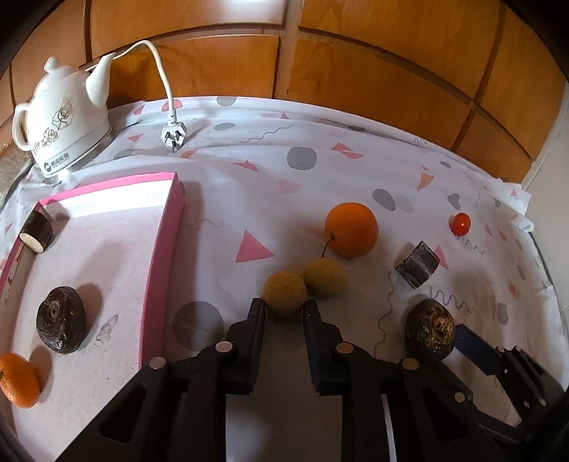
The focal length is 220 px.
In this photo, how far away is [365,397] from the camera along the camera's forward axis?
0.05 metres

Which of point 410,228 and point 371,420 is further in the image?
point 410,228

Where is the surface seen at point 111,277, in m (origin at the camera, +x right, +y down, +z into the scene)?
(-0.119, 0.021, 0.117)

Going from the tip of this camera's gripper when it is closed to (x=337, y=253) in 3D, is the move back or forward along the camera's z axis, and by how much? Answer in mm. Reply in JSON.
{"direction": "forward", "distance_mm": 33}

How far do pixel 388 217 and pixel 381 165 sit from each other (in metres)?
0.07

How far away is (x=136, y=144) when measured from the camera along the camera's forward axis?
0.750 feet

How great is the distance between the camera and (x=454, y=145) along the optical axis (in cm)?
32.7

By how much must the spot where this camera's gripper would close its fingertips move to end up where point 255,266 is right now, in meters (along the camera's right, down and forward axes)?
(-0.018, -0.023, 0.015)

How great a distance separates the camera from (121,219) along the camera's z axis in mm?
147

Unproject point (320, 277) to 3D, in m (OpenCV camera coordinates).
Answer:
(0.023, 0.017, 0.128)

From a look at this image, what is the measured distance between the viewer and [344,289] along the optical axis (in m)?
0.13

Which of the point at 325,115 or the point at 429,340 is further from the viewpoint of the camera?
the point at 325,115

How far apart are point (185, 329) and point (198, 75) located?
1.221ft

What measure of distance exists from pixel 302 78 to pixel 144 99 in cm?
28.3

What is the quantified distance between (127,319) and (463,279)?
29.5cm

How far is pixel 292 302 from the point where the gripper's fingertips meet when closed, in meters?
0.02

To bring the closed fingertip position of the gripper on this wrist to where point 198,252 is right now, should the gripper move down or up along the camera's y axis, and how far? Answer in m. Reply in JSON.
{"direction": "up", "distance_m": 0.032}

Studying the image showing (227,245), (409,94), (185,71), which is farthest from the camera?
(409,94)

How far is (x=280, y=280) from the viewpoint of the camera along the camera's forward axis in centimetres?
11.9

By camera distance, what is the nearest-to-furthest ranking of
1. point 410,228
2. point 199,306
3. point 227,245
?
point 199,306 → point 227,245 → point 410,228

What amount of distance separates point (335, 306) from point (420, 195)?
0.669 feet

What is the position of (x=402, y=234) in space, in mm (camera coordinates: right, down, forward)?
(119, -13, 192)

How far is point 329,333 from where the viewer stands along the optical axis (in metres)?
0.09

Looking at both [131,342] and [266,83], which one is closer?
[131,342]

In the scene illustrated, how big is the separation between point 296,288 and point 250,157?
0.16 m

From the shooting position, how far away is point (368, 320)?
0.13 m

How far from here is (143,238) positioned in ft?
0.46
